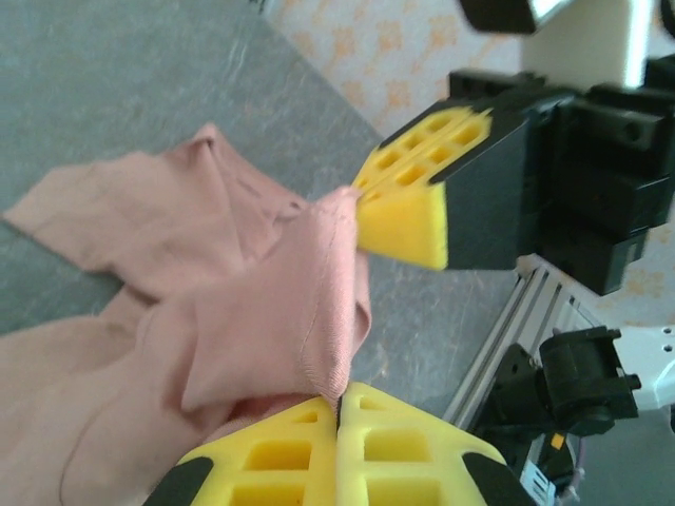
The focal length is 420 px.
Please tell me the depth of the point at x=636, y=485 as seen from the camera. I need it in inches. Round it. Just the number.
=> 21
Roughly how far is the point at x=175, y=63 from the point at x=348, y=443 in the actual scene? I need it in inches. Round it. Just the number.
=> 23
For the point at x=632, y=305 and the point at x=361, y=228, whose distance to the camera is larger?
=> point at x=632, y=305
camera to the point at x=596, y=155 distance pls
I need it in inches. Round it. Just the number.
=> 6
